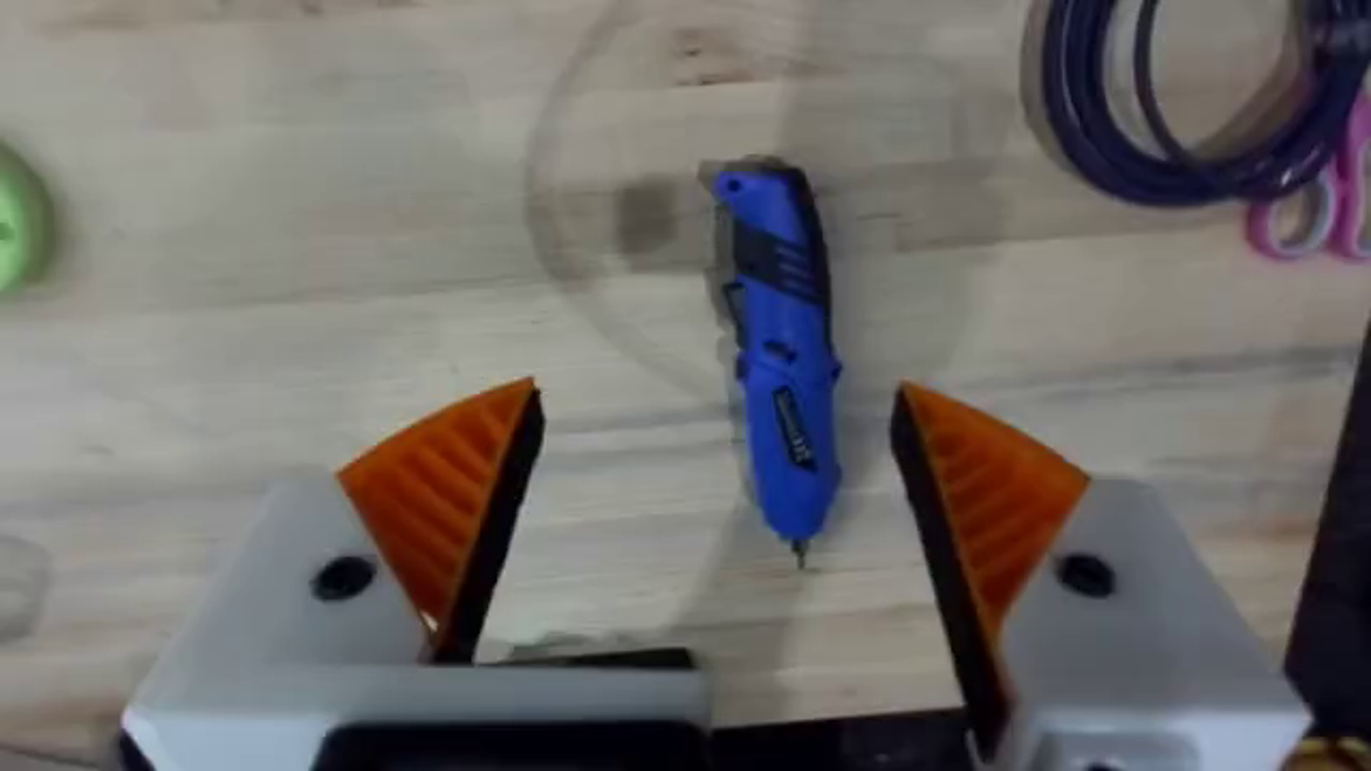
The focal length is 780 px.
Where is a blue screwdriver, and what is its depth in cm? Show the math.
Location: (778, 292)
Edge pixels: (736, 368), (836, 356)
Size in pixels = sqrt((836 - 736)**2 + (368 - 356)**2) = 101 px
True size ~ 5.1 cm
Distance = focal length * true size / size in pixels = 780 * 5.1 / 101 = 39.4 cm
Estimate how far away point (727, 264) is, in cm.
41.6
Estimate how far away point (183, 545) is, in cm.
45.7
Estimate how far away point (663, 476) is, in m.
0.457
